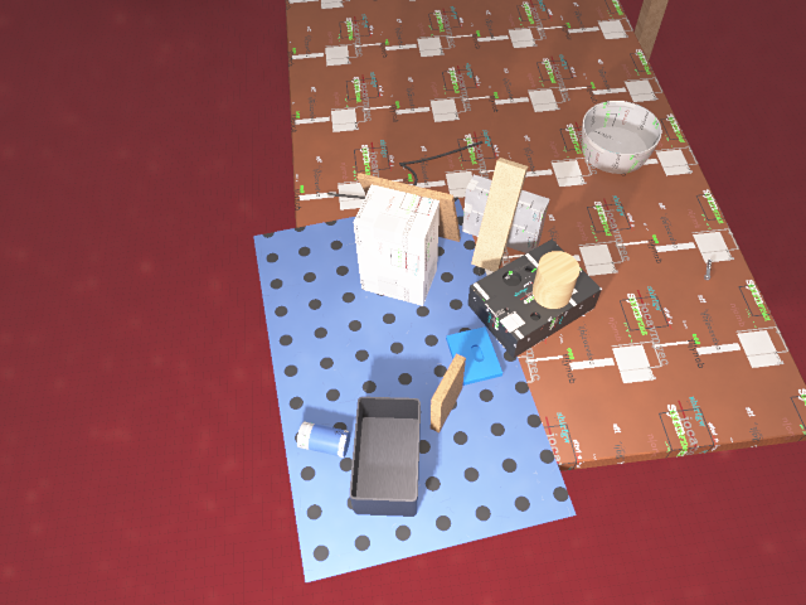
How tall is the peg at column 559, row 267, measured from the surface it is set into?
5.9 cm
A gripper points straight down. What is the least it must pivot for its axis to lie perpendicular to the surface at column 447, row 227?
69 degrees
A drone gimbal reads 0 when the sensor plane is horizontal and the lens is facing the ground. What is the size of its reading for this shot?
33 degrees
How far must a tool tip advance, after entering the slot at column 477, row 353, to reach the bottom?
0.5 cm
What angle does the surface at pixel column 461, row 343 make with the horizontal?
0 degrees
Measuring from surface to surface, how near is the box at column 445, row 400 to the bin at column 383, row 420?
1.3 cm
